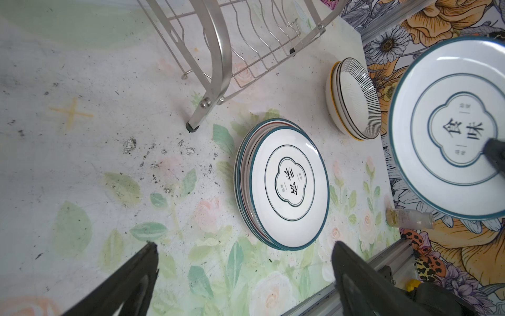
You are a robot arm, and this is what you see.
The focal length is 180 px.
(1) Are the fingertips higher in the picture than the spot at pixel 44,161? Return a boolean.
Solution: False
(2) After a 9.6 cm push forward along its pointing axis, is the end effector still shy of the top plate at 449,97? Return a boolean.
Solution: True
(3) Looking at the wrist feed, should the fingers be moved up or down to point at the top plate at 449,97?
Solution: Up
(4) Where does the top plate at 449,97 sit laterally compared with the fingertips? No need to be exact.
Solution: Right 22 cm
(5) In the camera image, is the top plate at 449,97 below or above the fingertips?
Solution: Above
